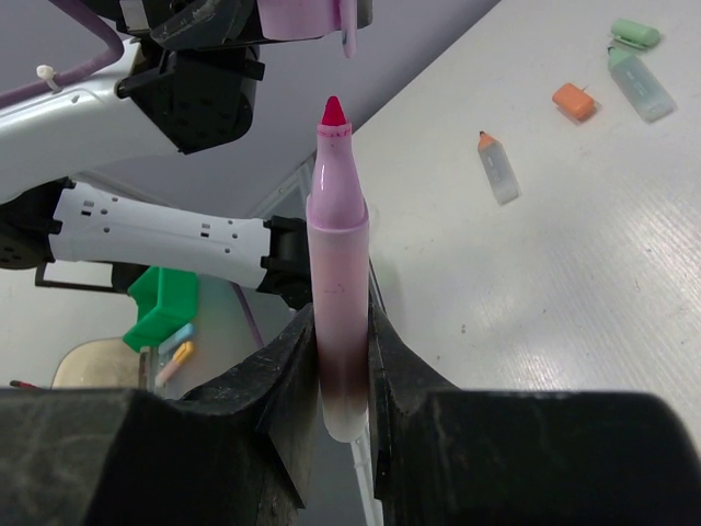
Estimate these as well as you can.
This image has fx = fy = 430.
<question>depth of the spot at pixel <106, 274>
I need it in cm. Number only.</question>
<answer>184.3</answer>
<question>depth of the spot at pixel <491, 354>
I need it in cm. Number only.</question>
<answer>41.9</answer>
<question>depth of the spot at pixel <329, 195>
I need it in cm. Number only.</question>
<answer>9.2</answer>
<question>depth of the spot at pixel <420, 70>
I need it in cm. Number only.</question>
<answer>66.2</answer>
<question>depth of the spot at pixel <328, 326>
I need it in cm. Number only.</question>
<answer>11.0</answer>
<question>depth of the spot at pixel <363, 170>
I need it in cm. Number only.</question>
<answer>64.8</answer>
